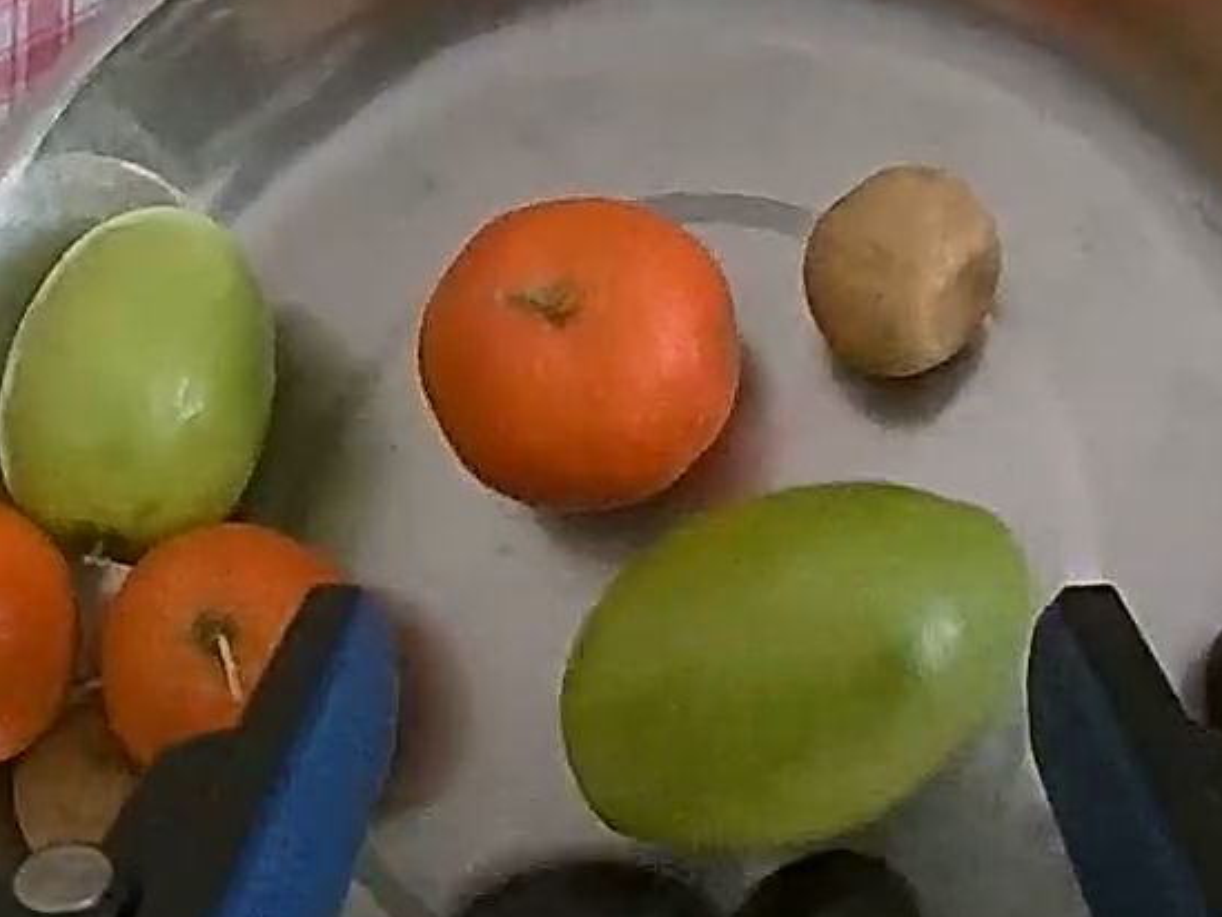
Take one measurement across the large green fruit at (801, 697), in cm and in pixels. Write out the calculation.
Actual size ≈ 3.8 cm
Edges: (782, 490), (815, 843)
Size in pixels = √((815 - 782)² + (843 - 490)²) = 355 px
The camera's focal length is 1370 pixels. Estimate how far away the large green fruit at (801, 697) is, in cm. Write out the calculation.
Depth = focal length · actual size / size in pixels = 1370 · 3.8 / 355 = 14.7 cm
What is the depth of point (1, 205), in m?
0.19
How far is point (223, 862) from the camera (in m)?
0.08
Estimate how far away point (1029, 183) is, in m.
0.18
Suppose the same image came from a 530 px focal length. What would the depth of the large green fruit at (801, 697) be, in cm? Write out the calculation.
Depth = focal length · actual size / size in pixels = 530 · 3.8 / 355 = 5.7 cm
